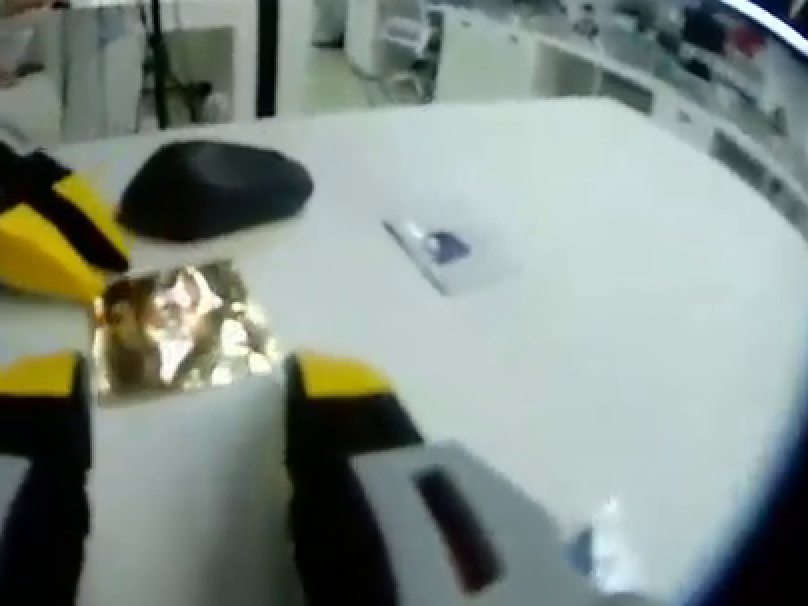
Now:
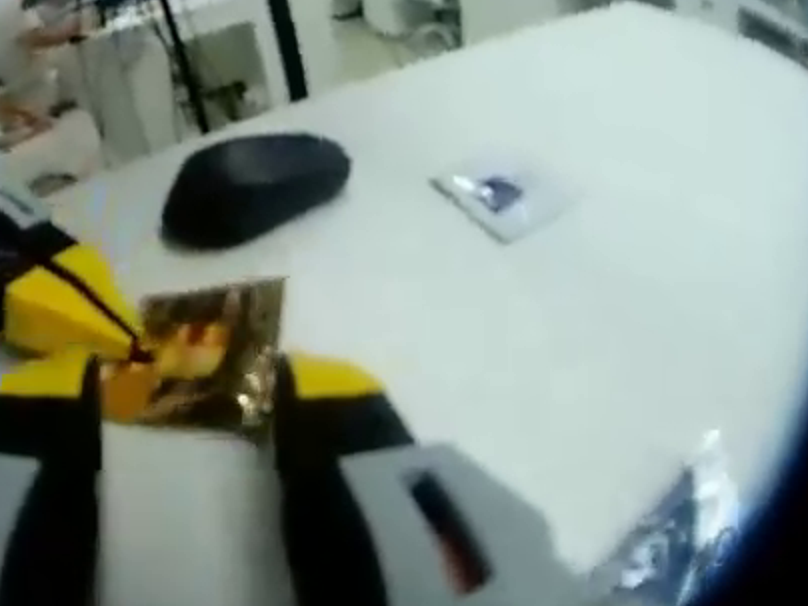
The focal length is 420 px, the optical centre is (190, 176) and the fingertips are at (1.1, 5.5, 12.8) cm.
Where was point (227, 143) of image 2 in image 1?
[198, 142]
